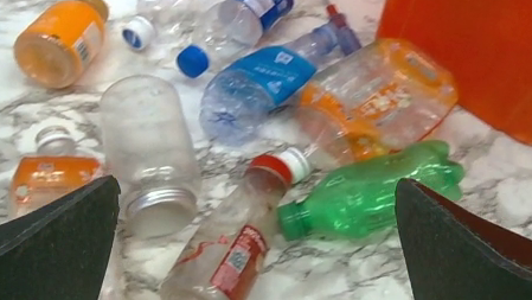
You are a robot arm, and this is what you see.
Measured from the gripper's fingertips, which is closer: the green bottle at pixel <351, 204> or the blue-capped bottle at pixel <232, 26>?
the green bottle
gripper needs to avoid the green cap at pixel <293, 216> — move left or right?
left
moving the gripper 0.24 meters forward: do the fingertips end up past the green cap at pixel <293, 216>? Yes or no?
yes
Which way, up or down in the image, would the green cap at pixel <293, 216> have to slide to end up at the blue-capped bottle at pixel <232, 26>?
up
